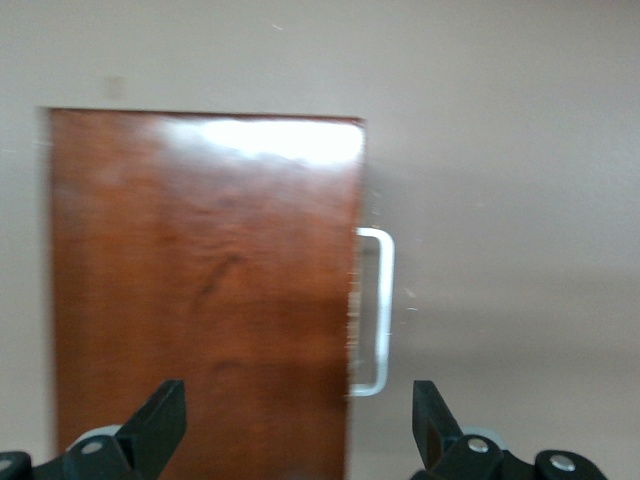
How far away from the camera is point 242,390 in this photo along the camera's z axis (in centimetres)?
32.6

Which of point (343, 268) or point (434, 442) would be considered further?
point (343, 268)

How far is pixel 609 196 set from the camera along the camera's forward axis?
513 mm

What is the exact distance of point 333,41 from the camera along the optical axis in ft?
1.644

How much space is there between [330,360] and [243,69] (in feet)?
1.280

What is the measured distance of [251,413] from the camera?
0.328 meters

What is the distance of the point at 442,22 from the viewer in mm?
497

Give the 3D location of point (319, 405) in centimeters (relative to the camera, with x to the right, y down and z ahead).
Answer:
(-0.3, 13.6, 32.6)

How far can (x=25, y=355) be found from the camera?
1.796 feet

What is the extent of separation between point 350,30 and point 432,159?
0.651ft

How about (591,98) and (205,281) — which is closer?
(205,281)

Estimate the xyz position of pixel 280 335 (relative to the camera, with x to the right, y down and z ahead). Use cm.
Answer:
(-3.5, 7.5, 32.1)

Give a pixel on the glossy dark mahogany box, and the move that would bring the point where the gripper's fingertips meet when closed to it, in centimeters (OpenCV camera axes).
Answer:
(201,291), offset (-9.0, -2.3, 15.4)

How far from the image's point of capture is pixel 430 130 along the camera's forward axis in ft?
1.671

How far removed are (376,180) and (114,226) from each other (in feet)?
1.057

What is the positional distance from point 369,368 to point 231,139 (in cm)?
37.1

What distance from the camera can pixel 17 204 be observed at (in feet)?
1.734

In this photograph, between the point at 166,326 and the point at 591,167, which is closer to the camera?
the point at 166,326
